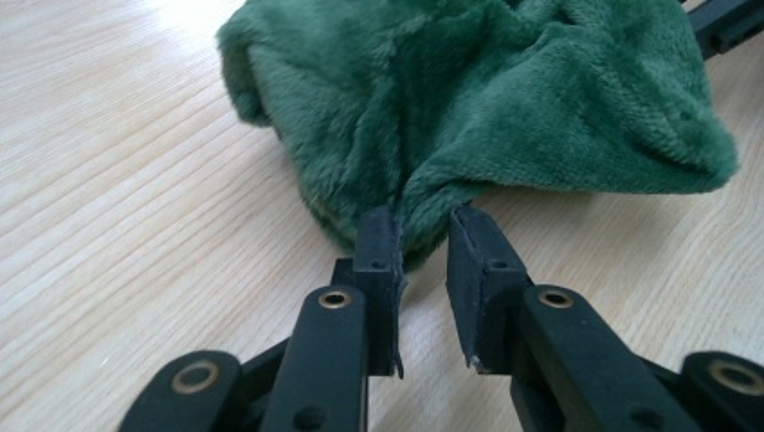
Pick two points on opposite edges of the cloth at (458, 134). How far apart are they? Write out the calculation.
True span ≈ 11.4 cm
Opposite edges: (278, 134), (727, 134)
Span in pixels = 727 − 278 = 449 px
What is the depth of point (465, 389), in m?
0.11
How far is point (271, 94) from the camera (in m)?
0.11
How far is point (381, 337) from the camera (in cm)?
7.8
